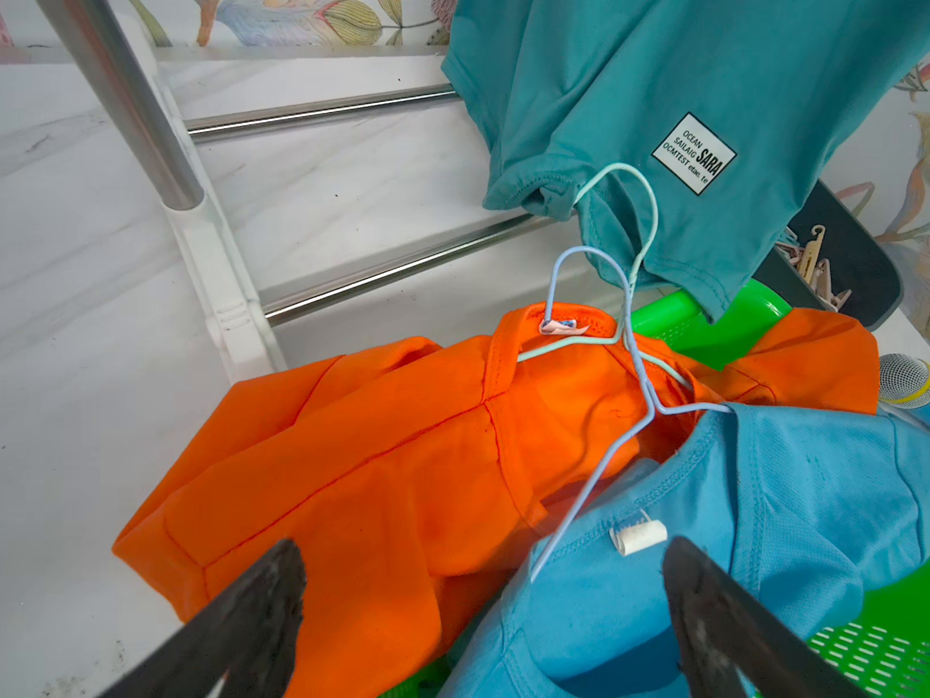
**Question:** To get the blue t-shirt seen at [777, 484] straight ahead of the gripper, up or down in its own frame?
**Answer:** Go down.

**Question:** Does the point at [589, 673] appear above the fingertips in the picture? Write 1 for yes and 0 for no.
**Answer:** 0.

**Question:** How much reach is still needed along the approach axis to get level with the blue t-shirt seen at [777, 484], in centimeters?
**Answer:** 10.9 centimeters ahead.

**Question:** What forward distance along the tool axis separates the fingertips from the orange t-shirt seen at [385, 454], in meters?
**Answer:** Roughly 0.057 meters.

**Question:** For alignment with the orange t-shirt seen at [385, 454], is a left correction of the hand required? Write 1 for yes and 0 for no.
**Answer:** 1

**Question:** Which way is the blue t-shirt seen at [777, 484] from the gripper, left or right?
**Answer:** Right, as far as I can tell.

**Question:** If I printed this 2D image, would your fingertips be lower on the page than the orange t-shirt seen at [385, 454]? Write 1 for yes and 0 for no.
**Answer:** 1.

